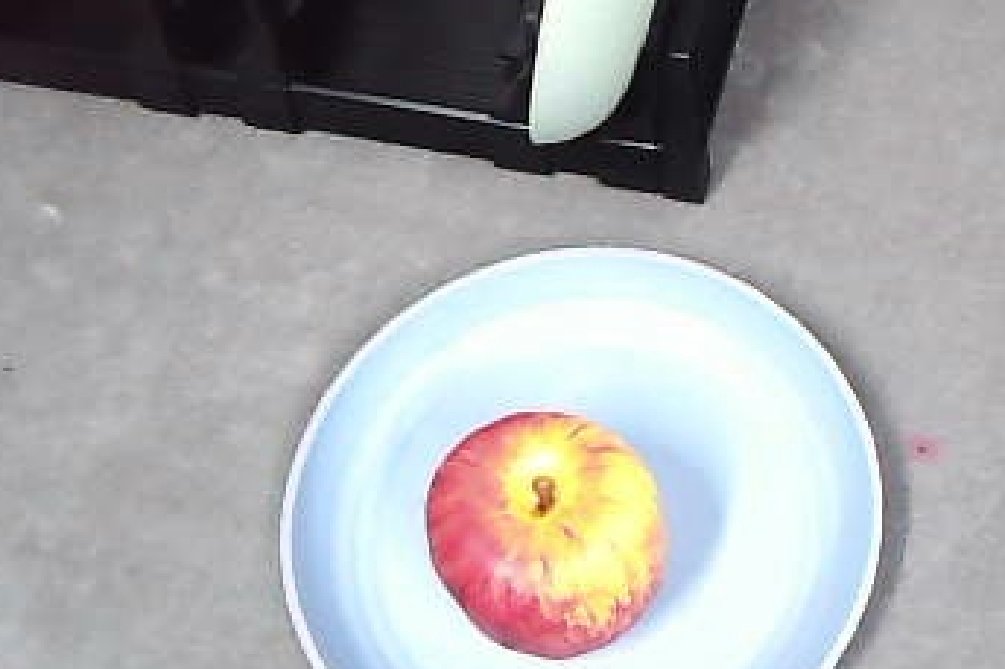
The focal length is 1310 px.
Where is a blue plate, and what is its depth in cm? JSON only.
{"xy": [650, 346], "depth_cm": 47.7}
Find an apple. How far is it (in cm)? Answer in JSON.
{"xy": [547, 524], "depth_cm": 38.2}
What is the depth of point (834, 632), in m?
0.418
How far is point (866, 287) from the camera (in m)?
0.481
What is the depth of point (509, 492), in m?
0.386
